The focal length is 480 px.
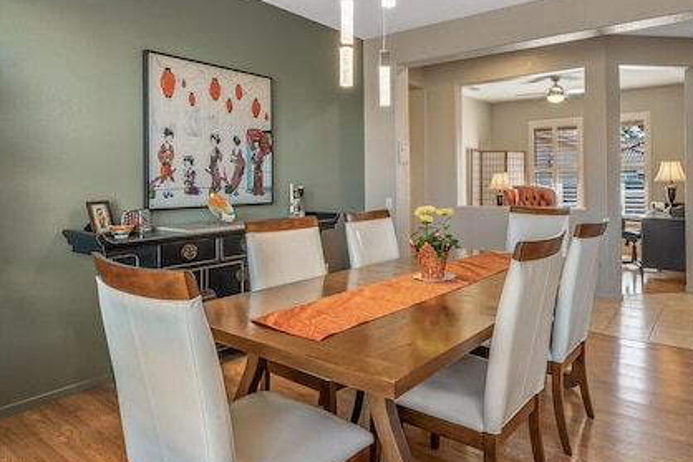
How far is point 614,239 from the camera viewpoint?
4.79 m

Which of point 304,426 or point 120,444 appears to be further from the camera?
point 120,444

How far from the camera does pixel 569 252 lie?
2119 millimetres

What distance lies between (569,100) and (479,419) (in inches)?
294

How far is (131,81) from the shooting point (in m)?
3.08

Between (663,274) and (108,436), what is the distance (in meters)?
6.35

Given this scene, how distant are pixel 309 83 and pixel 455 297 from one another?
2864 mm

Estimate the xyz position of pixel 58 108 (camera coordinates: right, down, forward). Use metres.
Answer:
(-1.61, -0.71, 2.79)

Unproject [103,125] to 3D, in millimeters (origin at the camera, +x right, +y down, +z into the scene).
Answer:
(-1461, -657, 2981)

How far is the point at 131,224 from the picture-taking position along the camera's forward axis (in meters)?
2.94

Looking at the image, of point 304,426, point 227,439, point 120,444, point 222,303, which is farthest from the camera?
point 120,444

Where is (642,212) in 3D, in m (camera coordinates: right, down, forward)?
(4.85, -0.30, 7.41)

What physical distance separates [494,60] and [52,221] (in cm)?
469

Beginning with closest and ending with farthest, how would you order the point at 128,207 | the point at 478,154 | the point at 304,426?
the point at 304,426
the point at 128,207
the point at 478,154

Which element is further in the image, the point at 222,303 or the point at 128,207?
the point at 128,207

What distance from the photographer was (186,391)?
1.17 metres

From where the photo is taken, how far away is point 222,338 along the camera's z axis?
5.49 ft

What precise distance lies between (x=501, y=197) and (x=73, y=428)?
18.9 feet

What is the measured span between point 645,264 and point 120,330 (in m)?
6.04

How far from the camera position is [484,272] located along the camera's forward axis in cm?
250

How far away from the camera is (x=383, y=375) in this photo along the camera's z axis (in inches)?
50.3

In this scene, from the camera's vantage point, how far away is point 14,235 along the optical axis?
2.70 m

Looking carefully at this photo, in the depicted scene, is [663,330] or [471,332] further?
[663,330]
